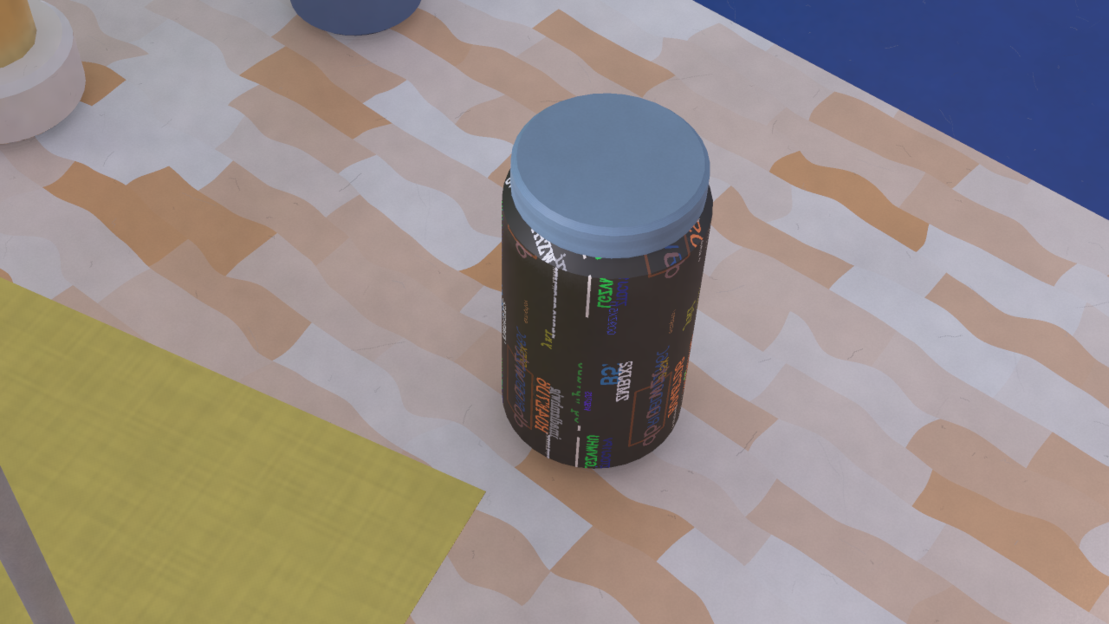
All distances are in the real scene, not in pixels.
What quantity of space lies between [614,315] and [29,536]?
0.672 ft

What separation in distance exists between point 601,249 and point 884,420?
18.3 centimetres

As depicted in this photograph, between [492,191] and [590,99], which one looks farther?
[492,191]

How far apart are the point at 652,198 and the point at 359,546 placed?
182 mm

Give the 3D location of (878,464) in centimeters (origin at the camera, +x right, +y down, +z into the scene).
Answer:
(13.0, 6.1, 59.6)

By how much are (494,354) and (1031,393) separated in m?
0.225

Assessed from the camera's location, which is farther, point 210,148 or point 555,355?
point 210,148

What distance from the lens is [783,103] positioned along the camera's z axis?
0.729 meters

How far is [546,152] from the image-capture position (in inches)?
19.82

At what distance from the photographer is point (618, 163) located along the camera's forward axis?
1.644 ft

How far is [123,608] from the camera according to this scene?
54.7 cm

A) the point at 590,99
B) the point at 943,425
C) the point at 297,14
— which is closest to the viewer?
the point at 590,99

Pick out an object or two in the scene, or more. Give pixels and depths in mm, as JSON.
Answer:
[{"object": "jar", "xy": [601, 276], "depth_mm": 495}]

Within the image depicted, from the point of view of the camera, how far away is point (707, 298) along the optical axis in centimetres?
64.9

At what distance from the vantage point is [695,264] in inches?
20.26

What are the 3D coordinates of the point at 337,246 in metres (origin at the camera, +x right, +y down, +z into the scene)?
(-0.097, -0.029, 0.662)

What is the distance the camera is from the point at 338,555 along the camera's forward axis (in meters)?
0.563

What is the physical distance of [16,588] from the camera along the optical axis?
41.4 centimetres
